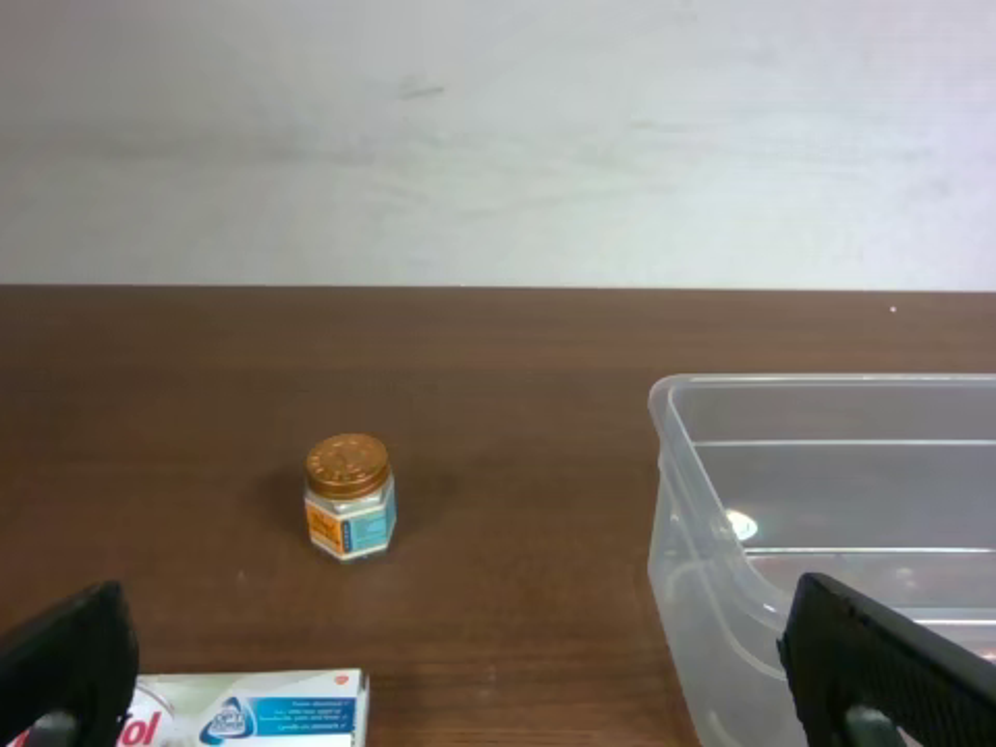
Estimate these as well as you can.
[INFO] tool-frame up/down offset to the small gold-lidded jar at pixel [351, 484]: 0.114 m down
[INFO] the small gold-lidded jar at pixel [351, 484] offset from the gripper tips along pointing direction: 0.192 m
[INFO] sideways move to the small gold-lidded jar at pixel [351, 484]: 0.055 m to the left
